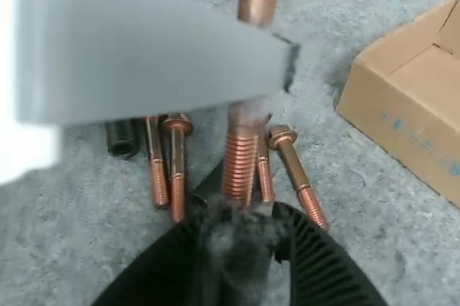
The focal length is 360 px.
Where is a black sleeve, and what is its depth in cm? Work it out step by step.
Location: (121, 138)
Edge pixels: (107, 141), (141, 137)
Apparent size = √((141 − 107)² + (141 − 137)²) = 34 px
Actual size ≈ 2.1 cm
Depth = focal length × actual size / apparent size = 360 × 2.1 / 34 = 22.2 cm
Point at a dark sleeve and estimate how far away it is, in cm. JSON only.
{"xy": [233, 277], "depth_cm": 10.7}
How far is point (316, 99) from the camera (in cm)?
28.3
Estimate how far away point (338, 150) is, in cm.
25.5
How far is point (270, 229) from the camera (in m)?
0.110
